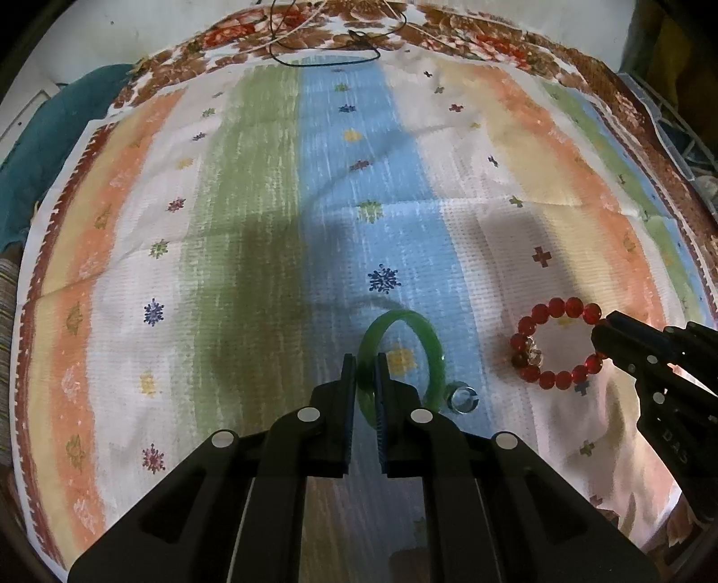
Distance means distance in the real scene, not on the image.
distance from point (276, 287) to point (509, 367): 0.177 meters
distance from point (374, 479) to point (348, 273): 0.141 meters
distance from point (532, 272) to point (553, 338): 0.058 meters
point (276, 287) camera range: 0.191 meters
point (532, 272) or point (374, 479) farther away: Point (532, 272)
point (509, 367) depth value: 0.173 meters
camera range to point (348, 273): 0.198 meters
